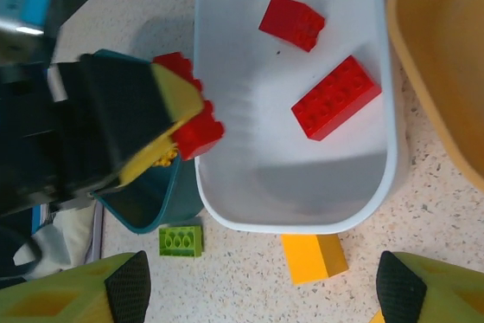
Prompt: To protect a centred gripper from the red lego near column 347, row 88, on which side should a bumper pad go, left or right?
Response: right

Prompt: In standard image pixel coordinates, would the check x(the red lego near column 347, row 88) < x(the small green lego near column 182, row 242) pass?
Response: no

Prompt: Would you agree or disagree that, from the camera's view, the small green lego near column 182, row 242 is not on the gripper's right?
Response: agree

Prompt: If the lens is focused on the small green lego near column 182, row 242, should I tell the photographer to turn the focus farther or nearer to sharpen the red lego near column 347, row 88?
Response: nearer

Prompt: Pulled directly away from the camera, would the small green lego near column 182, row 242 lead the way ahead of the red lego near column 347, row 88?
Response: yes

